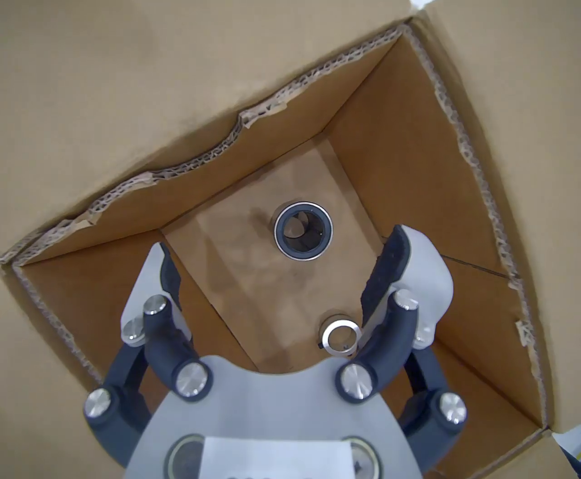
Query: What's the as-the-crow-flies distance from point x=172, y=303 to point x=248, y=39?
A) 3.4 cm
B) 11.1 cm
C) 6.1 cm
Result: B)
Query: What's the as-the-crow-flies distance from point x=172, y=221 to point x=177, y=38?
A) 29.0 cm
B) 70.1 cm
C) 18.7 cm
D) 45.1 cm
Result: C)
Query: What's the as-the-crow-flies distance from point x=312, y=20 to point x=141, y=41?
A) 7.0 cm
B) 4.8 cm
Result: A)
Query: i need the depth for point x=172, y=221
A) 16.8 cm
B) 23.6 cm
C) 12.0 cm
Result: B)
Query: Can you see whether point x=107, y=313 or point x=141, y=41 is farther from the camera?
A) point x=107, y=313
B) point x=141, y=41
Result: A)
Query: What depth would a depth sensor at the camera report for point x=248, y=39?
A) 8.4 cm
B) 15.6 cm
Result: A)
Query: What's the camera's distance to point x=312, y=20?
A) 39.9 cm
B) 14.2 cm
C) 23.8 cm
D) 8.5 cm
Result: D)
